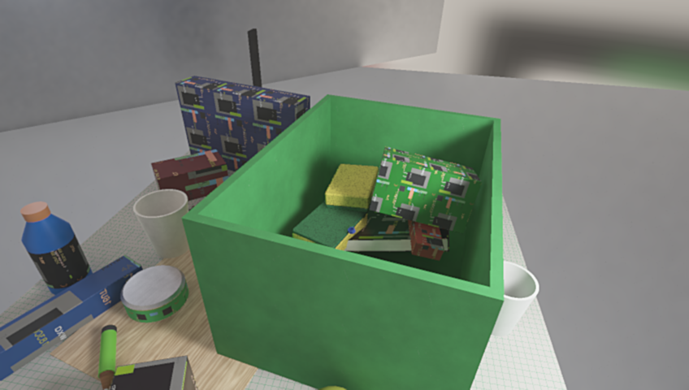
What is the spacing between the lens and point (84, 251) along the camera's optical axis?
2.124ft

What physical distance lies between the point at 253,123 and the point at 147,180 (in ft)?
6.599

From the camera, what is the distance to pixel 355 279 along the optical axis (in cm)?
33.7

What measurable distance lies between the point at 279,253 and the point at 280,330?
116mm

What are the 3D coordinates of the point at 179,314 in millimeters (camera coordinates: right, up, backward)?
(-235, -171, -541)

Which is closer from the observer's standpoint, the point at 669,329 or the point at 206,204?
the point at 206,204

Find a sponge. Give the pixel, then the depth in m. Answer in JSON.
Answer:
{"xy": [330, 227], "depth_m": 0.553}

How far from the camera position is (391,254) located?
655 mm

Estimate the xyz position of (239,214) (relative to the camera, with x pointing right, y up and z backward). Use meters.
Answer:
(-0.126, -0.023, -0.454)

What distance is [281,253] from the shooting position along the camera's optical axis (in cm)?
35.1

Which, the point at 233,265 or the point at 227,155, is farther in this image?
the point at 227,155

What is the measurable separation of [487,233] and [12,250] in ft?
7.744

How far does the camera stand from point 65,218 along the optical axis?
2122 millimetres

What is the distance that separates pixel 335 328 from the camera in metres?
0.383

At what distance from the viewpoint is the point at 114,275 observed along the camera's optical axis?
0.550m

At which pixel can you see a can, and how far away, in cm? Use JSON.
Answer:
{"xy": [154, 294], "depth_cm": 52.6}

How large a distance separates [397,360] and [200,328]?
292 millimetres

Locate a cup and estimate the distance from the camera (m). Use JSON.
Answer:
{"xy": [166, 226], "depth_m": 0.592}

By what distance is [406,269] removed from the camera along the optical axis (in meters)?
0.321

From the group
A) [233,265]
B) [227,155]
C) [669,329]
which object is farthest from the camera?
[669,329]
